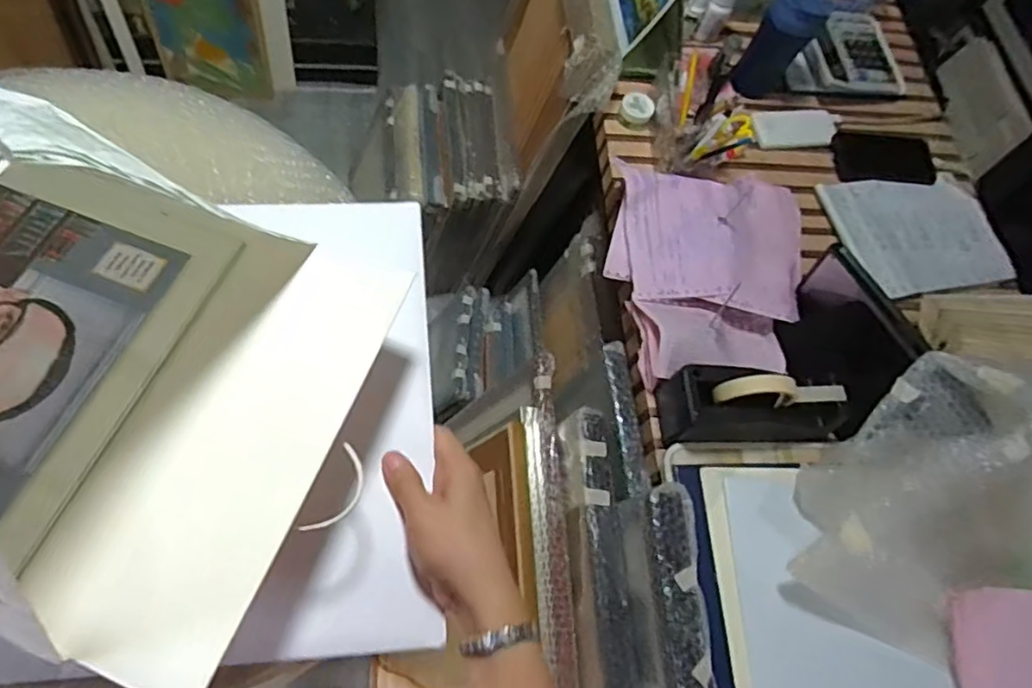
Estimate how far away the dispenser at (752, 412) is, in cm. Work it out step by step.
Opposite edges: (656, 405), (848, 402)
Physical size across the view ≈ 22.9 cm
Size in the image = √((848 − 656)² + (405 − 402)²) = 192 px
Focal length ≈ 640 px
Distance from the camera = focal length × physical size / size in the image = 640 × 22.9 / 192 = 76.3 cm
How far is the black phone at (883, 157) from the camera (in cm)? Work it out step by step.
Opposite edges: (831, 157), (933, 159)
Physical size across the view ≈ 16.1 cm
Size in the image = √((933 − 831)² + (159 − 157)²) = 102 px
Distance from the camera = focal length × physical size / size in the image = 640 × 16.1 / 102 = 101.0 cm
